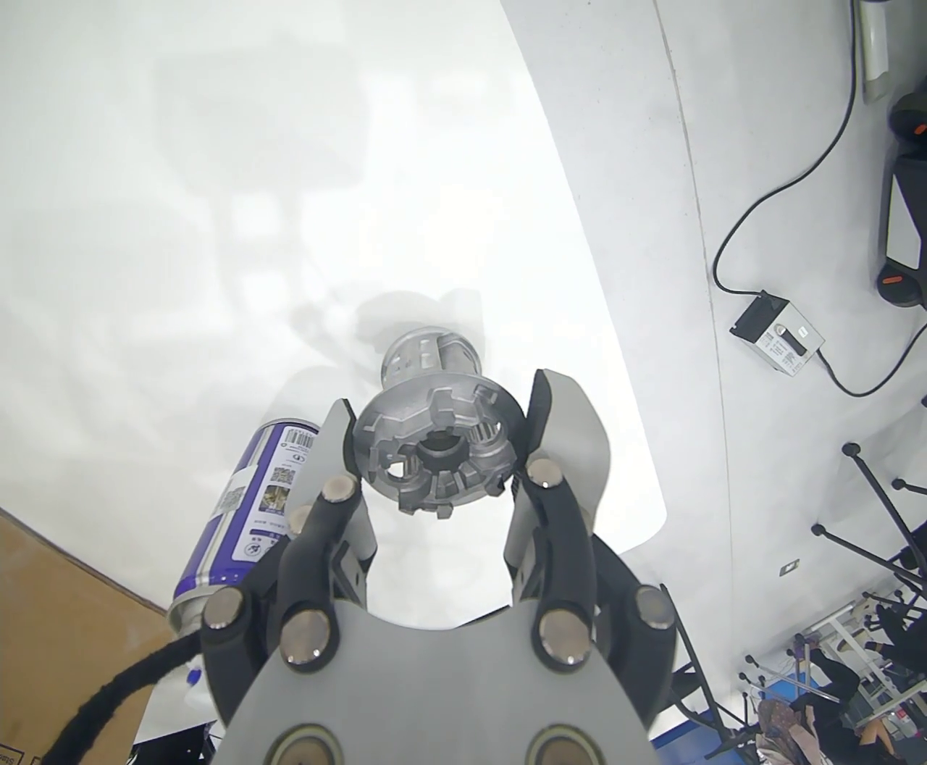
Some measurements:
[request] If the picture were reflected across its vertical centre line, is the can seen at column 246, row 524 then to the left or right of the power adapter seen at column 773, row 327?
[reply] right
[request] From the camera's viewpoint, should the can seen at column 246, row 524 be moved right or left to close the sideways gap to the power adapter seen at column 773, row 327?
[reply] right
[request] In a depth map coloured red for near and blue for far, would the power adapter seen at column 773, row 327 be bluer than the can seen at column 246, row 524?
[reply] yes
